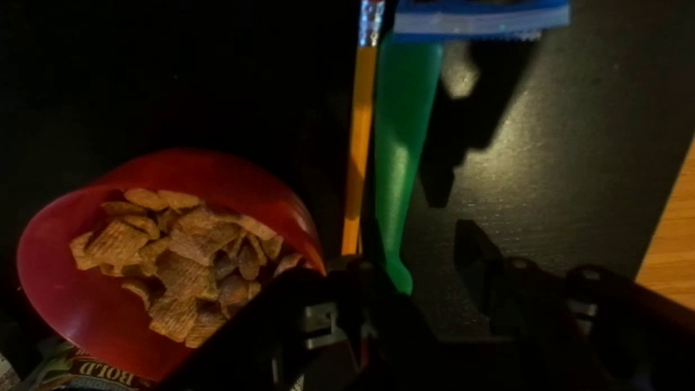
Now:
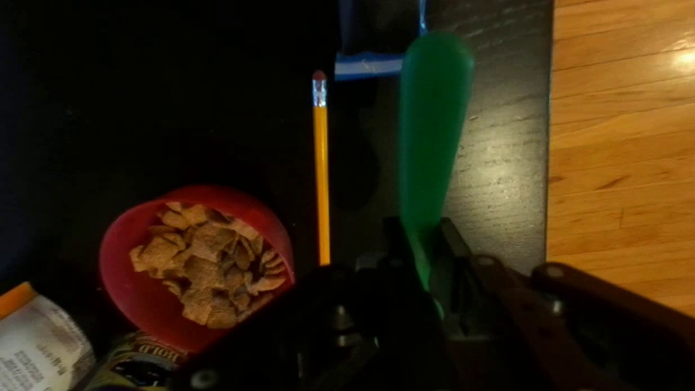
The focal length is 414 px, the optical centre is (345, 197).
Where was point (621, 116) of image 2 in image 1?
hidden
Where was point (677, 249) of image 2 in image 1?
hidden
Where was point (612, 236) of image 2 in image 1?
hidden
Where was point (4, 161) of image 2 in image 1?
out of view
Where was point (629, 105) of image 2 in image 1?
hidden
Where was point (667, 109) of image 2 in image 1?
hidden
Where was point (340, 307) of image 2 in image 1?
on the gripper
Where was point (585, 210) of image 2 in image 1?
hidden
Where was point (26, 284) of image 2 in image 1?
out of view
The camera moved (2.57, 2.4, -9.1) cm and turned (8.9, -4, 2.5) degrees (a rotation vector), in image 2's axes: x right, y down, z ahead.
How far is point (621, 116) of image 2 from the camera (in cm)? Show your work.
Match in image 1: hidden, so can't triangulate
Depth ≈ 101.0 cm
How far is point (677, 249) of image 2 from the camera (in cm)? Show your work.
Match in image 1: hidden, so can't triangulate
Depth ≈ 118.3 cm
